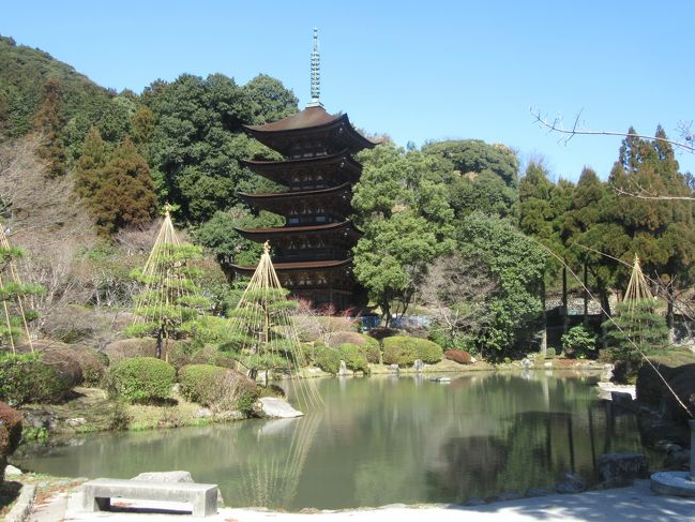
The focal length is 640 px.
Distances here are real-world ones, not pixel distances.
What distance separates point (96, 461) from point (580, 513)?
767 centimetres

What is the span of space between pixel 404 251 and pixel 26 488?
23191 mm

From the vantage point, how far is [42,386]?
40.7 ft

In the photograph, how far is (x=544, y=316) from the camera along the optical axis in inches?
1202

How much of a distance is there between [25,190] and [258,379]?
13.8 m

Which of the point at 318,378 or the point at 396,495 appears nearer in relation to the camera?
the point at 396,495

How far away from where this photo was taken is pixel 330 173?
3412 centimetres

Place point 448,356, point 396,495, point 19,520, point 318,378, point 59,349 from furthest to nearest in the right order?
point 448,356
point 318,378
point 59,349
point 396,495
point 19,520

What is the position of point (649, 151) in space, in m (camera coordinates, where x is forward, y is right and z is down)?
(29.95, 14.20, -5.14)

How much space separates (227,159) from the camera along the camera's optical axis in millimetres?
39619

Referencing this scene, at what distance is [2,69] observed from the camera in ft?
162

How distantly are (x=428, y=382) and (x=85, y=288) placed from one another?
42.6 feet

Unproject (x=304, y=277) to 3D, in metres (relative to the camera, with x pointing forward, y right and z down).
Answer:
(32.25, -2.17, 0.81)

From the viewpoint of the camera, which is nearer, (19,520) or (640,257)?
(19,520)

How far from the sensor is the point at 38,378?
12.3 m

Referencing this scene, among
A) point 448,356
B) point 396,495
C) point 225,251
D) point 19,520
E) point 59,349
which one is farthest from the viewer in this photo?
point 225,251

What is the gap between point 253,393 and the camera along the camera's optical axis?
14319 mm

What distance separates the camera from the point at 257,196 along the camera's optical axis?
33.7 meters

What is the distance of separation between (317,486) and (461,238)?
22684 mm

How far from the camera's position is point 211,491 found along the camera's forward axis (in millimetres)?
6663

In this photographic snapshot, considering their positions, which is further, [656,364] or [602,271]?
[602,271]

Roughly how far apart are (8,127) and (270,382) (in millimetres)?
29936

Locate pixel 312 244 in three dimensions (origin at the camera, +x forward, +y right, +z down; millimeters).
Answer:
(33530, -1861, -846)
